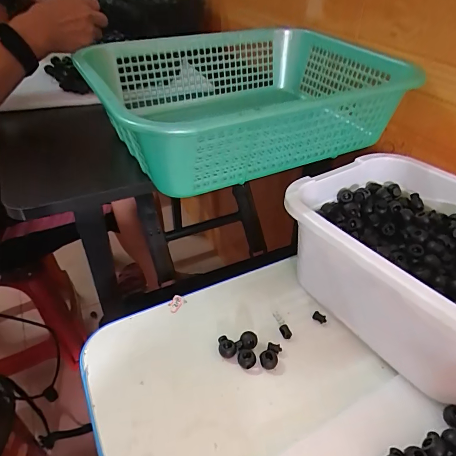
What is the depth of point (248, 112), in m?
0.441
